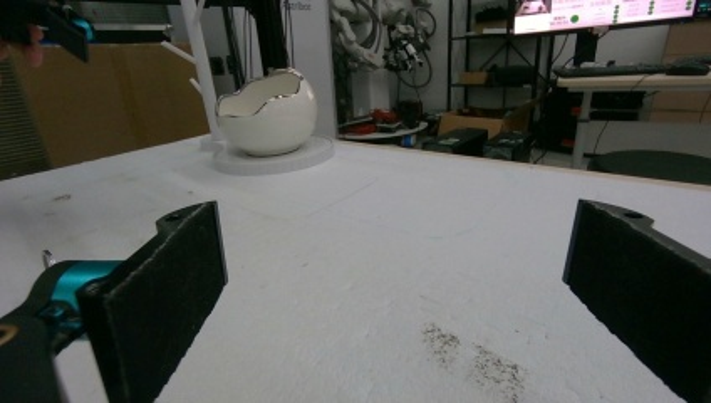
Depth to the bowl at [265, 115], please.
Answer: Its depth is about 42 cm.
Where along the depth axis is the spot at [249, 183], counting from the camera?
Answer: The camera is 42 cm from the spot at [249, 183].
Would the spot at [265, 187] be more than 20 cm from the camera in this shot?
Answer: Yes.
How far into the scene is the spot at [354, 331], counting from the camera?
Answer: Around 18 cm.
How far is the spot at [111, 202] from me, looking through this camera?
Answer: Looks like 40 cm.
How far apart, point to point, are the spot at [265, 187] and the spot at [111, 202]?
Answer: About 17 cm.
